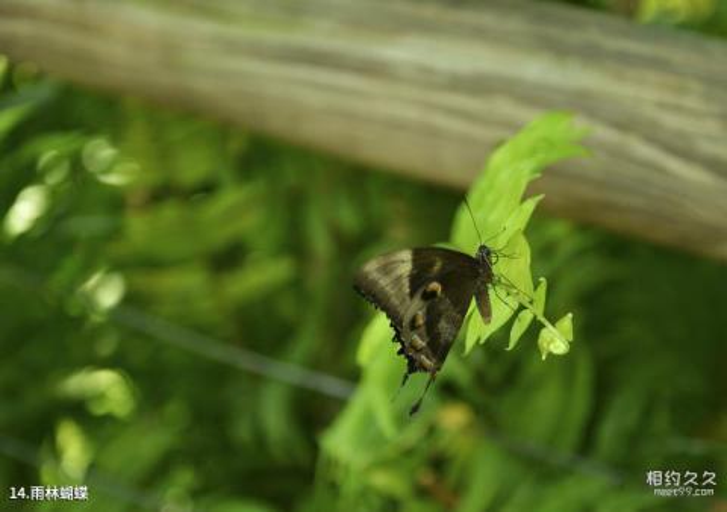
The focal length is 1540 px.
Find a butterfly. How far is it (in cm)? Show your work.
Position in the image: (427, 300)
Opposite edges: (409, 412), (449, 249)
Size in pixels = √((449 - 409)² + (412 - 249)²) = 168 px
Physical size ≈ 7.8 cm
Depth = focal length · physical size / size in pixels = 1540 · 7.8 / 168 = 71.5 cm
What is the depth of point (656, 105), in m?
1.07
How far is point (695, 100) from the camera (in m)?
1.06
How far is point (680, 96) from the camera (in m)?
1.06
